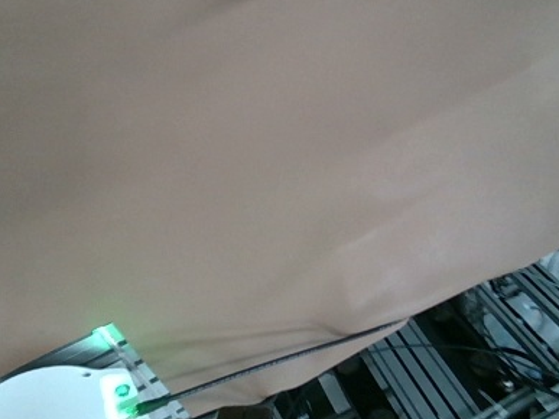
Relative to the camera, pixel (418, 104) sits at a depth of 55.1 centimeters.
A string stretched from pixel (418, 104) to pixel (324, 67) would measure 11.8 centimeters.
The 3D distance between pixel (150, 58) and pixel (266, 163) comes to 14.8 centimeters.
From pixel (62, 103) to pixel (227, 123) it is 13.4 centimeters.
The z-distance from the camera to pixel (227, 123) is 48.5 centimeters.
Pixel (231, 218) is at a depth of 55.0 centimeters.
The distance from the camera to pixel (324, 67) is 48.8 centimeters.
Looking through the camera, pixel (266, 163) is about 52.5 centimeters away.
